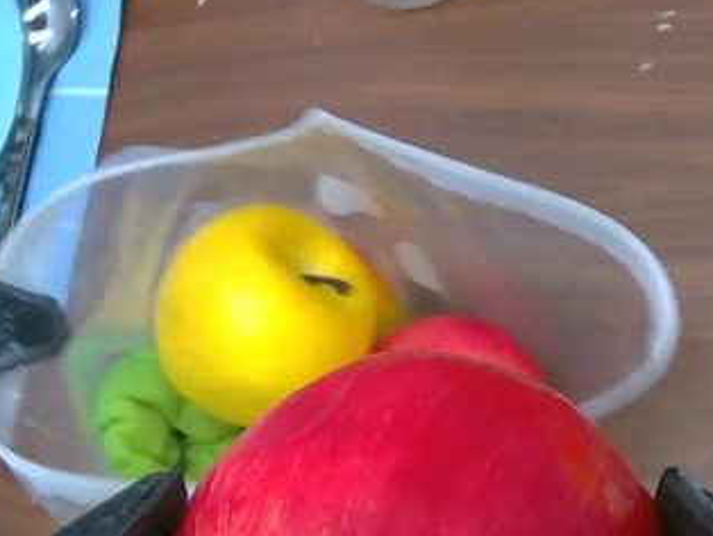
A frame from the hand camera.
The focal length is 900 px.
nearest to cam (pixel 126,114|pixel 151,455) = Pixel 151,455.
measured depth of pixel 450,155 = 0.453m.
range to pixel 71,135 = 0.571m.
